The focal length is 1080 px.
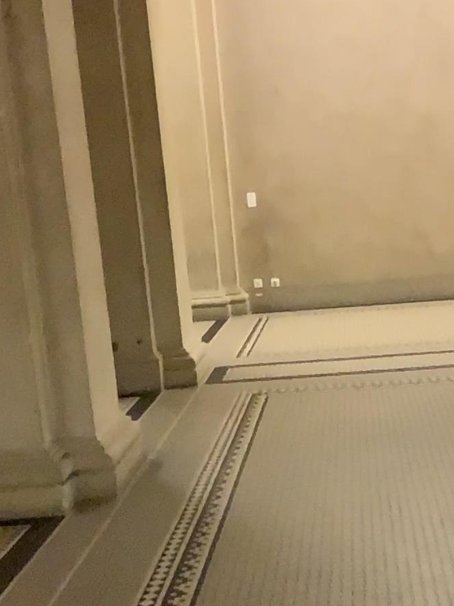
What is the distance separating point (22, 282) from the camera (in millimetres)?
4922

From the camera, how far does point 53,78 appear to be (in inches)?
192

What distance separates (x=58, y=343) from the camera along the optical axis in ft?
16.3

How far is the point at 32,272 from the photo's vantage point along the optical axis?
4.93 meters

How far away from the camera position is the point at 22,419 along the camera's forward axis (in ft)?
16.2

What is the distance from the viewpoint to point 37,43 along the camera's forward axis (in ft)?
15.9

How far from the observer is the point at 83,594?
374 centimetres

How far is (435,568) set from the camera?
3658 millimetres

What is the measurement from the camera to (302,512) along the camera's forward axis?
172 inches
